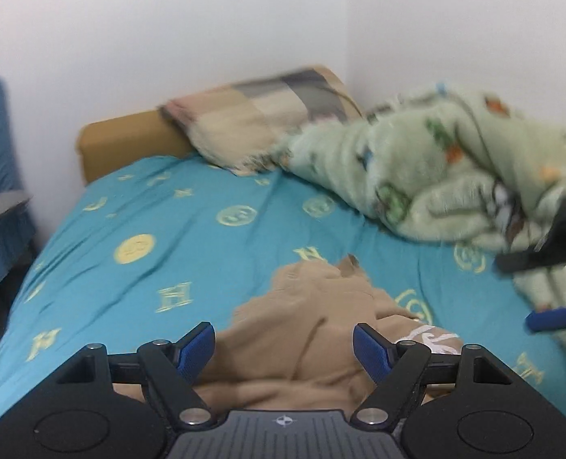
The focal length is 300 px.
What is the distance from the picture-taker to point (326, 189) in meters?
0.69

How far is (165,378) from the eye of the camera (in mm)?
72

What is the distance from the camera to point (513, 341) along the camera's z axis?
26.4 cm

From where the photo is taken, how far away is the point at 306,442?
0.05 metres

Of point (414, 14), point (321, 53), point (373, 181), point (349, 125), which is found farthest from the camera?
point (321, 53)

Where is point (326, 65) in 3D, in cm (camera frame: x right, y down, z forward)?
(18.8, -72.5, 117.5)

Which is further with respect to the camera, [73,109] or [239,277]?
[73,109]

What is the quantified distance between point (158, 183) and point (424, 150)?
59.9 centimetres

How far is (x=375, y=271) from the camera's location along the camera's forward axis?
1.321ft

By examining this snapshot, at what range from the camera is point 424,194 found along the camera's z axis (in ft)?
1.51

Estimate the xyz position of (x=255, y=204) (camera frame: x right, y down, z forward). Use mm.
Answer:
(-51, -48, 573)

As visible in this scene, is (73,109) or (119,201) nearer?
(119,201)

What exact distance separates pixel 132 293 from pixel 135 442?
0.35m

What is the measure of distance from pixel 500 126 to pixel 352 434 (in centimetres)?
49.7

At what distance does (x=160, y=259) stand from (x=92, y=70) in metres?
0.94

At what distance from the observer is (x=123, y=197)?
627mm

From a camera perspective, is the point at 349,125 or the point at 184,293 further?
the point at 349,125

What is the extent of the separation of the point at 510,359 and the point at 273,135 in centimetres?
80.8

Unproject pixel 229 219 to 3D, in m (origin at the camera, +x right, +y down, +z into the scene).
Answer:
(-0.092, -0.018, 0.523)

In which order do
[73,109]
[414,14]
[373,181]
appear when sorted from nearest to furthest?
[373,181]
[414,14]
[73,109]

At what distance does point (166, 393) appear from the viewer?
2.55 inches

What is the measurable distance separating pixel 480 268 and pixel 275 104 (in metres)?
0.78

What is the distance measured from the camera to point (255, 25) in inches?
39.44
